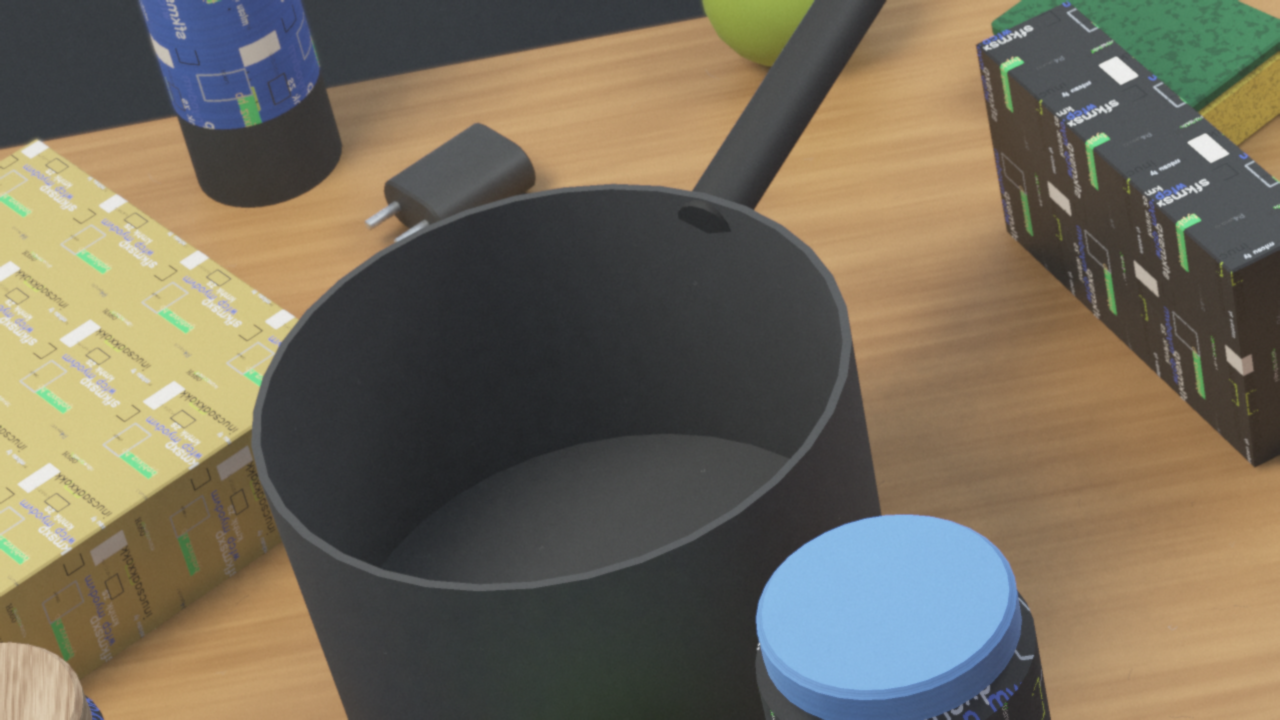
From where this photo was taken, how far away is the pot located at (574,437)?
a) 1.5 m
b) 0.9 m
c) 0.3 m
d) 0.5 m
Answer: a
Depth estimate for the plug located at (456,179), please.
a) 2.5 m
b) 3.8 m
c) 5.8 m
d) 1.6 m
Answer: d
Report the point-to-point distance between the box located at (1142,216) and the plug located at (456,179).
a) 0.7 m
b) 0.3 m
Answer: b
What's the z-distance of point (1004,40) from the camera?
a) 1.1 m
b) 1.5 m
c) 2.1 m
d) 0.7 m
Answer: b
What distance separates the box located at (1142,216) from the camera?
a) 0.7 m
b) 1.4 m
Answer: b
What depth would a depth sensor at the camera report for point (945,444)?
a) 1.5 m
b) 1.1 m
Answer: a
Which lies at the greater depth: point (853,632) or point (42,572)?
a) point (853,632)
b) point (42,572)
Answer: b
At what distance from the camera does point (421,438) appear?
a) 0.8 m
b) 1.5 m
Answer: b
